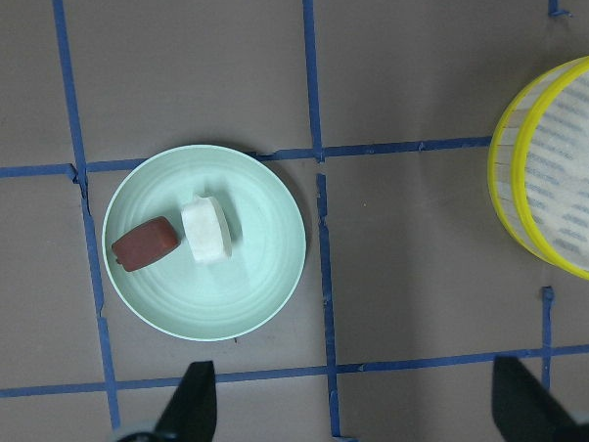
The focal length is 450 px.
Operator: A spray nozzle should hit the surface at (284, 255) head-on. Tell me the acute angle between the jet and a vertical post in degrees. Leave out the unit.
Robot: 32
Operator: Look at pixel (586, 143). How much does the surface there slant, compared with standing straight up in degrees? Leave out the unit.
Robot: 88
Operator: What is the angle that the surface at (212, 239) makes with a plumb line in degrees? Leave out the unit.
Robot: 80
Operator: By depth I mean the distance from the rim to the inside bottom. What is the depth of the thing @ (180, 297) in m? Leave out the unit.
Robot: 0.024
